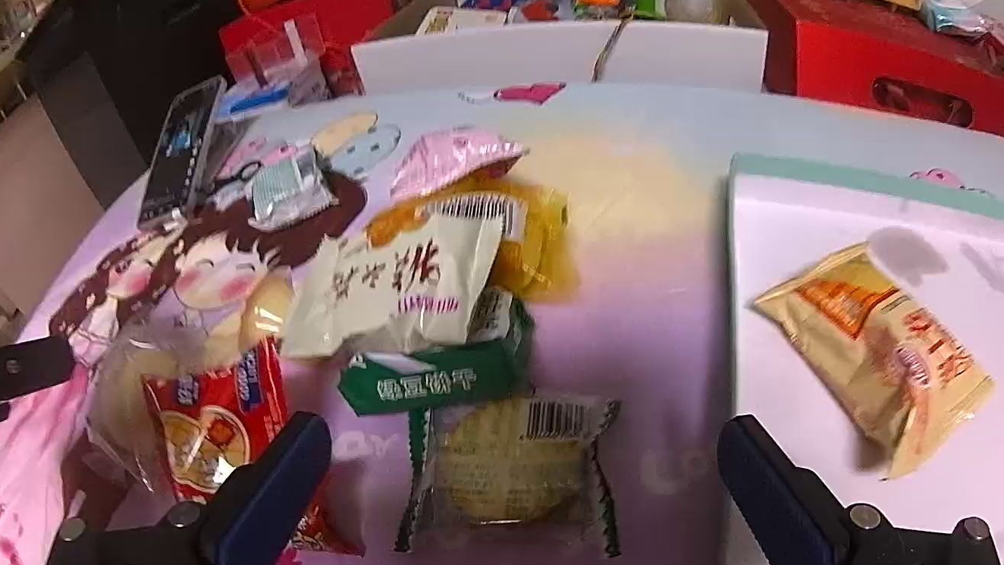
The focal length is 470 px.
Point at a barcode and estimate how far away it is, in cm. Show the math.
Position in the image: (551, 419)
Opposite edges: (525, 420), (586, 420)
Size in the image = 586 − 525 = 61 px
True size ≈ 2.1 cm
Depth = focal length × true size ÷ size in the image = 470 × 2.1 ÷ 61 = 16.2 cm
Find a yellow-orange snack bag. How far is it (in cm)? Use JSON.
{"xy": [905, 381], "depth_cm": 11.5}
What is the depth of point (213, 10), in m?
0.536
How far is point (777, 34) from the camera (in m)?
0.391
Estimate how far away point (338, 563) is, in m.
0.141
